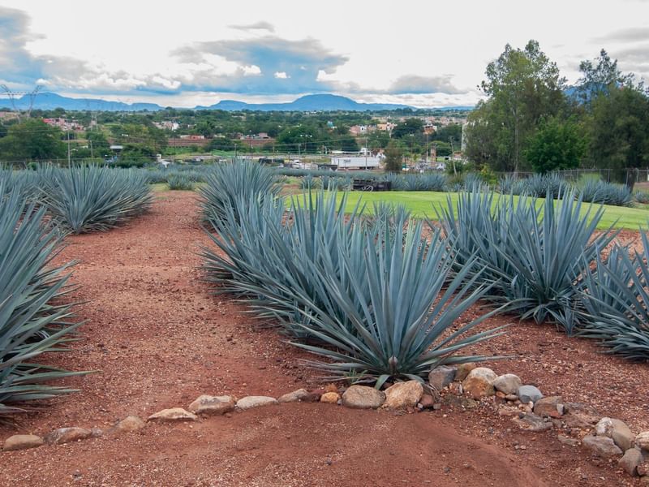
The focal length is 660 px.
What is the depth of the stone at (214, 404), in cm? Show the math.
Edges: (189, 404), (235, 405)
Real size ≈ 28.4 cm
Apparent size = √((235 - 189)² + (405 - 404)²) = 46 px
Distance = focal length × real size / apparent size = 660 × 28.4 / 46 = 407.5 cm
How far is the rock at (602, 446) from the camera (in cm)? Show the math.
Edges: (582, 445), (621, 449)
Real size ≈ 20.9 cm
Apparent size = √((621 - 582)² + (449 - 445)²) = 39 px
Distance = focal length × real size / apparent size = 660 × 20.9 / 39 = 353.7 cm
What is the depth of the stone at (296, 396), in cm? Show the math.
Edges: (279, 402), (309, 392)
Real size ≈ 20.4 cm
Apparent size = √((309 - 279)² + (402 - 392)²) = 32 px
Distance = focal length × real size / apparent size = 660 × 20.4 / 32 = 420.7 cm
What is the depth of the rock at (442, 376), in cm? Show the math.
Edges: (428, 378), (455, 378)
Real size ≈ 18.3 cm
Apparent size = 455 - 428 = 27 px
Distance = focal length × real size / apparent size = 660 × 18.3 / 27 = 447.3 cm
